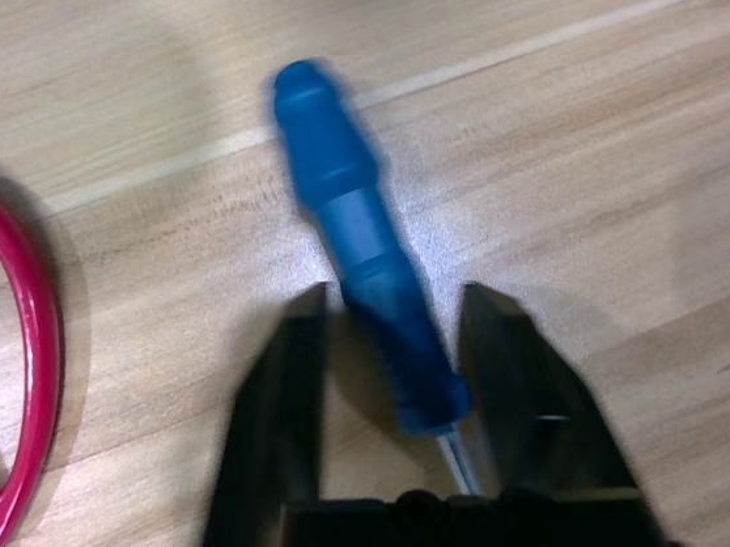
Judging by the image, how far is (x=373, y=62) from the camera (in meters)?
0.15

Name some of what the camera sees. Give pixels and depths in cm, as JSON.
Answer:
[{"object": "blue-handled screwdriver", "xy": [356, 238], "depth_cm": 12.6}]

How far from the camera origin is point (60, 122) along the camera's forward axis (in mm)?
139

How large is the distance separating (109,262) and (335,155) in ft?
0.22

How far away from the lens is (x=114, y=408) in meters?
0.14

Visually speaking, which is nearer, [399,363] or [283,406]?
[283,406]

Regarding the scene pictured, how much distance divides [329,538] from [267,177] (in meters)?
0.10

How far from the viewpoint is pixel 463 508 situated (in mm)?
63

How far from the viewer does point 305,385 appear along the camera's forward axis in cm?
9.2

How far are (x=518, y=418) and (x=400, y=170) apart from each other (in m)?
0.08

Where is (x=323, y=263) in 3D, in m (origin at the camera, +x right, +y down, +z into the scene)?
(-0.011, -0.003, 0.138)

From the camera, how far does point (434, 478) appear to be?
0.453 ft

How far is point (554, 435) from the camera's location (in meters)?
0.08

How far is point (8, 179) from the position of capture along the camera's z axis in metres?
0.14

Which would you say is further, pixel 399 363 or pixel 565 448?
pixel 399 363

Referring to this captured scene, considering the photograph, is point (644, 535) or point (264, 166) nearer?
point (644, 535)

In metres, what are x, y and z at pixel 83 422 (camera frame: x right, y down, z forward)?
(-0.073, 0.038, 0.134)

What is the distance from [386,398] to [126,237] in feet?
0.27
